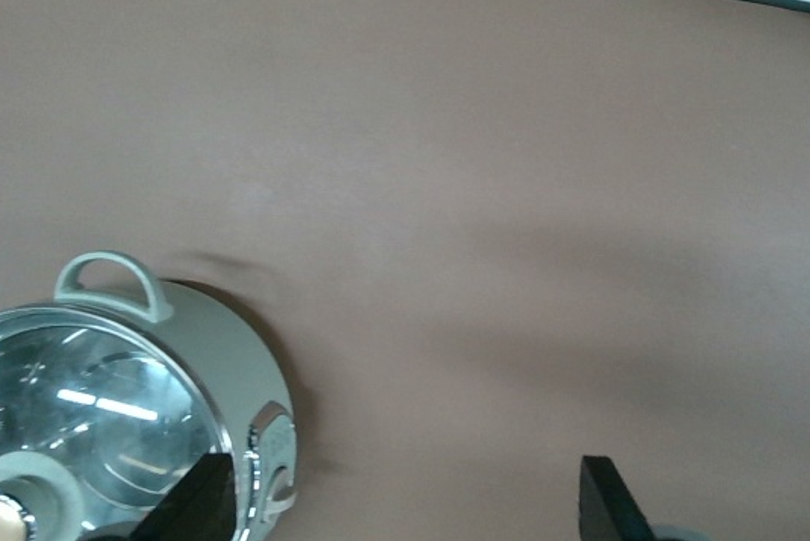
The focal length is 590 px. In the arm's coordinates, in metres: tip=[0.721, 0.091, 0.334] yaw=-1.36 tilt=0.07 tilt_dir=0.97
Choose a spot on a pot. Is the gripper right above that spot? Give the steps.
Pot: at (91, 412)
Going straight down, the gripper lands at: (451, 322)
Error right in the image ≈ -0.292 m
Error up in the image ≈ -0.065 m
Image right, in the arm's axes = (cos(yaw), sin(yaw)) = (cos(-1.36), sin(-1.36)) = (0.209, -0.978)
Image up, in the arm's axes = (-sin(yaw), cos(yaw)) = (0.978, 0.209)
Move = error right × image right + error up × image up = -0.292 × (0.209, -0.978) + (-0.065) × (0.978, 0.209) = (-0.125, 0.272) m
New position = tip + move = (0.721, 0.091) + (-0.125, 0.272) = (0.596, 0.363) m
Length of the move = √((-0.125)² + 0.272²) = 0.299 m
Lined up (within 0.02 m)? 0.299 ≥ 0.02, so no
